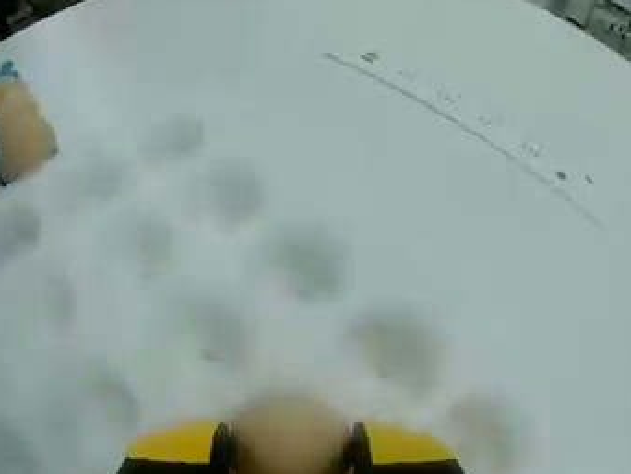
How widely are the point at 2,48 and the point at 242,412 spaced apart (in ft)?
1.985

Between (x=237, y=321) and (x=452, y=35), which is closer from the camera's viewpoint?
(x=237, y=321)

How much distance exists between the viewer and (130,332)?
137 millimetres

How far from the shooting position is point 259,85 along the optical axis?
0.299 metres

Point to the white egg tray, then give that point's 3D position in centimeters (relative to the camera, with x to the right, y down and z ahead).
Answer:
(248, 268), at (-2.8, 1.3, 16.1)

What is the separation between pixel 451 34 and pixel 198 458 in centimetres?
49.7

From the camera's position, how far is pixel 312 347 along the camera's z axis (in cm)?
14.2

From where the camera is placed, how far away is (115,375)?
0.126 m

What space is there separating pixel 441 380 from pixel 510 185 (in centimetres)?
17.2

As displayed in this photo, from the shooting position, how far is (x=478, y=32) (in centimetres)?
43.7

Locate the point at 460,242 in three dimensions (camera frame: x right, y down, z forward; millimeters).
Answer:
(84, 3, 215)

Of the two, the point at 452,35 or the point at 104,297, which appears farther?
the point at 452,35

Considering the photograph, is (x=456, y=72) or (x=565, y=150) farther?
(x=456, y=72)

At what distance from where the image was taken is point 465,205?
235 millimetres

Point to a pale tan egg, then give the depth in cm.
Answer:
(286, 450), 9.4 cm

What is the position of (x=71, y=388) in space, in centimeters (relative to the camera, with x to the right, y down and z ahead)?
(-9.3, 5.8, 11.9)

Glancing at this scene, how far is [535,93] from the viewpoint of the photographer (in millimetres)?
347

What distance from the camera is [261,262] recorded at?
0.163 meters

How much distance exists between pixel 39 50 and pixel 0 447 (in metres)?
0.475
